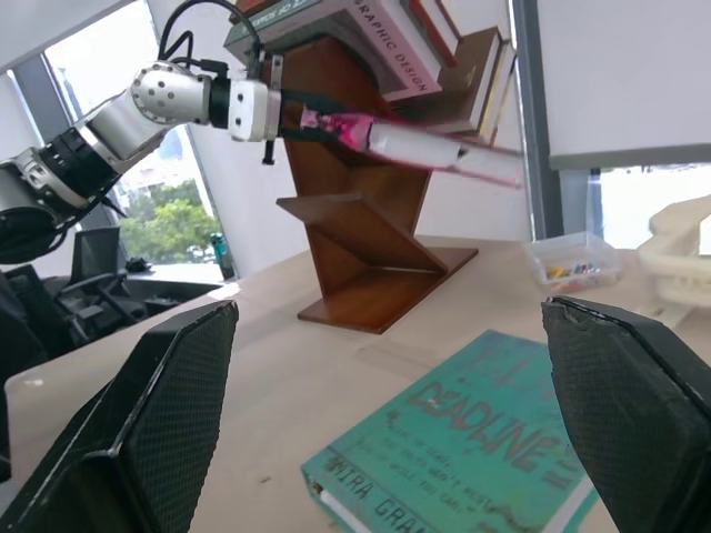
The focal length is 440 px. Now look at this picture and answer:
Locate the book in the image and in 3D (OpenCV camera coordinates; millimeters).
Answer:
[396,53], at (51, -230, 469)

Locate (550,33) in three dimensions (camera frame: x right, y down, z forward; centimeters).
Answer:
(36.9, -42.4, 78.5)

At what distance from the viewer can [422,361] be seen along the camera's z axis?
1.535ft

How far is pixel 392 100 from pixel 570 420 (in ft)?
1.68

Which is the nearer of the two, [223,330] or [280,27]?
[223,330]

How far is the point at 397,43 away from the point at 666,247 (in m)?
0.33

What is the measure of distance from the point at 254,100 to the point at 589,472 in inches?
15.06

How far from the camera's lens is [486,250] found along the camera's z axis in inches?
28.84

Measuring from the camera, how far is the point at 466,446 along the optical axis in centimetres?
30.8

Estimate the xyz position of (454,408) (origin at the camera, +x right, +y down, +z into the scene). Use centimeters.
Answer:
(8.5, 11.4, 34.8)

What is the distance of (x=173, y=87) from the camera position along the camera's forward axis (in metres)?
0.39

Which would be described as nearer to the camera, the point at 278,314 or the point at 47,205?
the point at 47,205

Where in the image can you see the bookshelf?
(367, 251)

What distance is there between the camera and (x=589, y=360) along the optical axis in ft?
0.27

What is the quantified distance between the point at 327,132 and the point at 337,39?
121 mm

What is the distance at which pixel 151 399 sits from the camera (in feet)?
0.21

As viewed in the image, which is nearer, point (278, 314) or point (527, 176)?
point (278, 314)

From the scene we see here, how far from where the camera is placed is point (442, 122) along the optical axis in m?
0.55

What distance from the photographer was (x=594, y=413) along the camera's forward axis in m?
0.08
